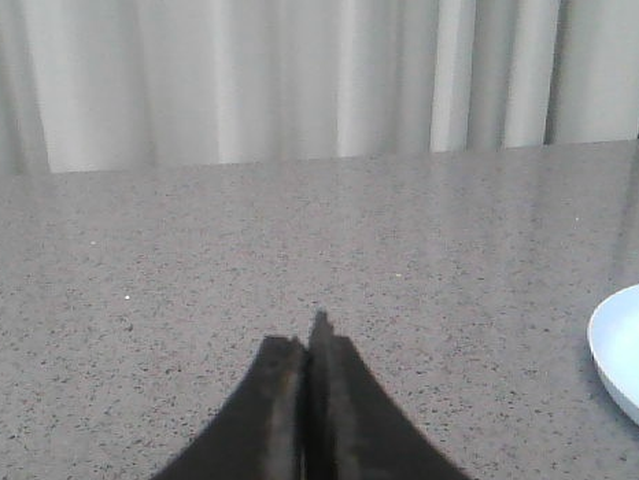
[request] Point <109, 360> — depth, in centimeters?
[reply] 41.5cm
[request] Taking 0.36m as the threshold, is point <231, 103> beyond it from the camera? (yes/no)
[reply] yes
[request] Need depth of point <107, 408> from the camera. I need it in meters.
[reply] 0.375m
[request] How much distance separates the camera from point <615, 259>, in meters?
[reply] 0.514m
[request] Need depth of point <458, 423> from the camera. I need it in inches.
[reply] 14.1in
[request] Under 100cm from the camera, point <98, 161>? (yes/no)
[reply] yes
